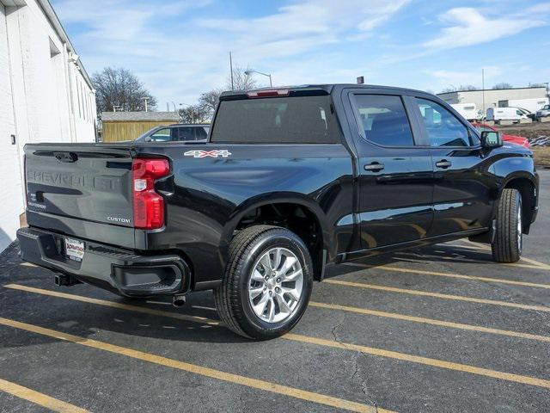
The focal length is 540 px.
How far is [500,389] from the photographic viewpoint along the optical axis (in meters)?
3.23

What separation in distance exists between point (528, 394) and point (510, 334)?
1002 millimetres

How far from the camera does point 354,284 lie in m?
5.58

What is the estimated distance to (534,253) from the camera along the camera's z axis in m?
6.92

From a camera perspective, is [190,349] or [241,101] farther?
[241,101]

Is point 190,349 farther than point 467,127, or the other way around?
point 467,127

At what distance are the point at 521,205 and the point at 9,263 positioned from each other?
20.6 feet

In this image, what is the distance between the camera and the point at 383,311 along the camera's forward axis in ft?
15.5

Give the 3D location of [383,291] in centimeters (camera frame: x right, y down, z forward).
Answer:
(106, 83, 531)

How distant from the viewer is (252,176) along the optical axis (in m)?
3.84

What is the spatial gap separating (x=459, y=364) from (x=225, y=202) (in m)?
1.89

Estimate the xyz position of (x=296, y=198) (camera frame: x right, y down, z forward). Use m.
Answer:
(0.16, -0.06, 4.11)

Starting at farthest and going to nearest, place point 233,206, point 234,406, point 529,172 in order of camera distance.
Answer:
1. point 529,172
2. point 233,206
3. point 234,406

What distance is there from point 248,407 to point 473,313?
240 centimetres

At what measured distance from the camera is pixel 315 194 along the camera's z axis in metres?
4.23

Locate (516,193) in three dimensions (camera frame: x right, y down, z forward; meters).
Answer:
(2.71, -0.15, 6.10)

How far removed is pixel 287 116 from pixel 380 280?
204 centimetres

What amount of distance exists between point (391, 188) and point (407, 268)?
1.68m

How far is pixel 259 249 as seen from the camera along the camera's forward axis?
385cm

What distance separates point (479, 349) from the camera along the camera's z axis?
3.83 meters

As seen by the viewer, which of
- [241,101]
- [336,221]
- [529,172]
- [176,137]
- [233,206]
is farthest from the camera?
[176,137]

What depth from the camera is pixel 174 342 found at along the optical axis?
407 centimetres

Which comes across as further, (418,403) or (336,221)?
(336,221)
